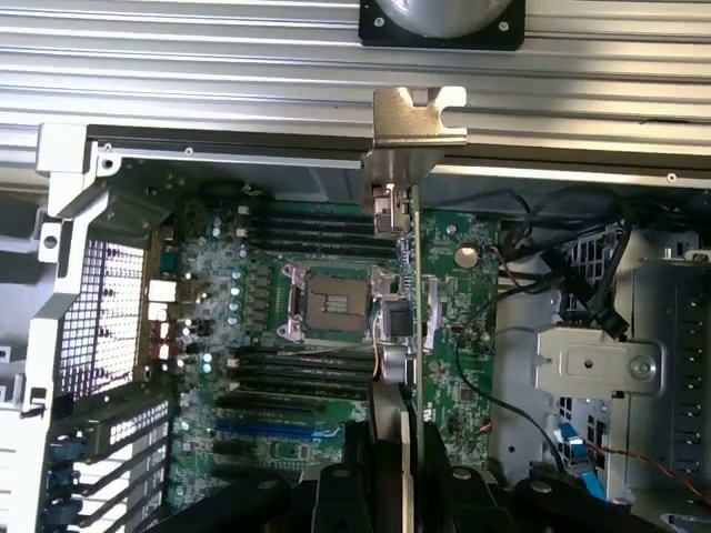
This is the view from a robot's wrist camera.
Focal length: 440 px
In this image, the depth of the point at (x=93, y=505) is roughly 0.295 metres.
The vector from the point at (x=561, y=225) to the point at (x=149, y=244) has a length of 0.365 metres.
Between the point at (x=149, y=244) and the point at (x=93, y=481), the greater distance from the camera belongs to the point at (x=149, y=244).
The camera sees the point at (x=561, y=225) at a depth of 0.391 metres.
The point at (x=246, y=203) lies at roughly 0.398 metres from the camera.
